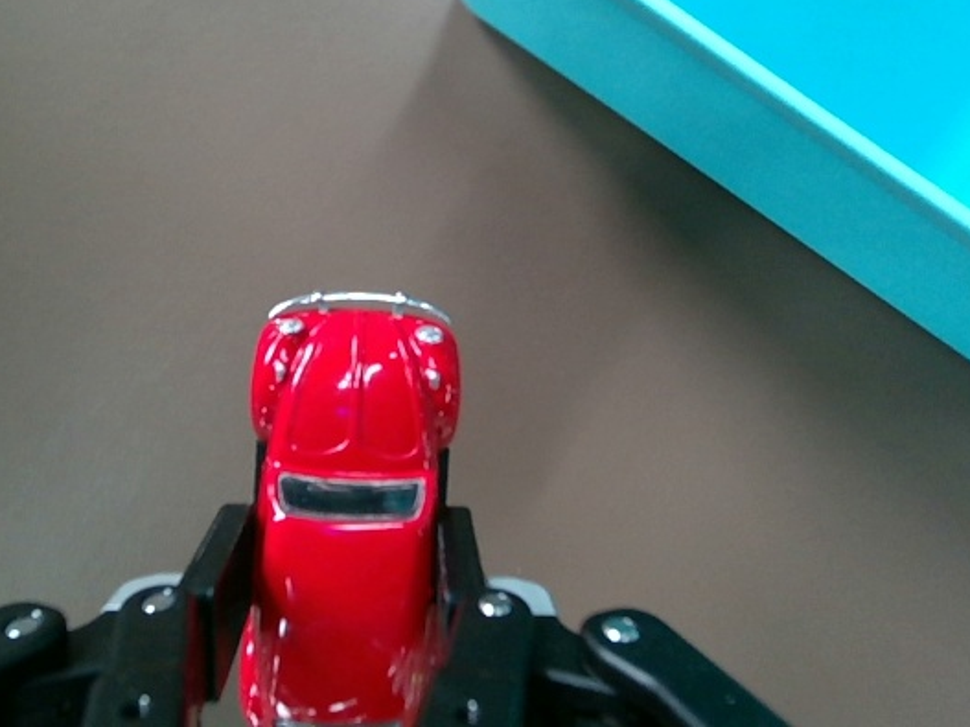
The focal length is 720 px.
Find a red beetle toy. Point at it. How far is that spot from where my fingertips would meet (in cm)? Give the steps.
Where the fingertips would meet: pixel (348, 547), depth ≈ 16.4 cm
Red beetle toy: pixel (350, 507), depth ≈ 13.7 cm
Ahead = object depth − fingertip depth = 13.7 − 16.4 = -2.7 cm
Right of the fingertips ≈ 0.2 cm
Down from the fingertips ≈ -1.8 cm
Distance = √(ahead² + right² + down²) = √((-2.7)² + 0.2² + (-1.8)²) = 3.3 cm
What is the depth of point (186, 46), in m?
0.291
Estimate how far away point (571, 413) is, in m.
0.286
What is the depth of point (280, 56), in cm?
29.1
